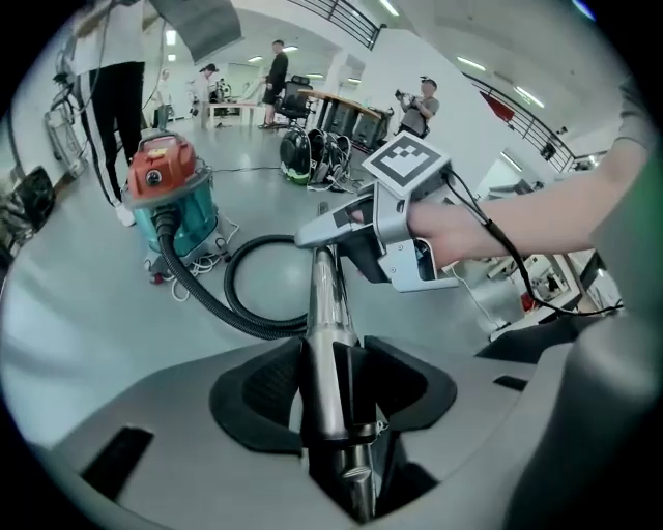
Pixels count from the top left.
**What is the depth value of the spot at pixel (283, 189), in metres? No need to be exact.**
roughly 1.07 m

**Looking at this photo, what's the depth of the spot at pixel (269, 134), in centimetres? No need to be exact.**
roughly 220 cm

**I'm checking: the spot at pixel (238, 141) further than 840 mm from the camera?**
yep

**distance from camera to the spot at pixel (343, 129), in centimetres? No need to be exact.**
roughly 326 cm

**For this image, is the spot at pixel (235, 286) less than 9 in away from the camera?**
nope

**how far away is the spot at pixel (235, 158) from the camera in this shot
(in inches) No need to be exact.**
roughly 48 in

